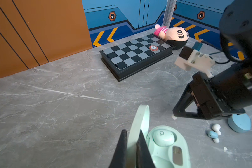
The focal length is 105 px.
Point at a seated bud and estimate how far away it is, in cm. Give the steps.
Position in the image: (163, 136)
Endpoints: (153, 138), (175, 138)
Size in pixels = 175 - 153 = 22 px
True size ≈ 2.2 cm
Distance from the camera = focal length × true size / size in pixels = 105 × 2.2 / 22 = 10.5 cm
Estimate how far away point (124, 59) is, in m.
0.41
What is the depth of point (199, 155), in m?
0.24
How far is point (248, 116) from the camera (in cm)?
28.7
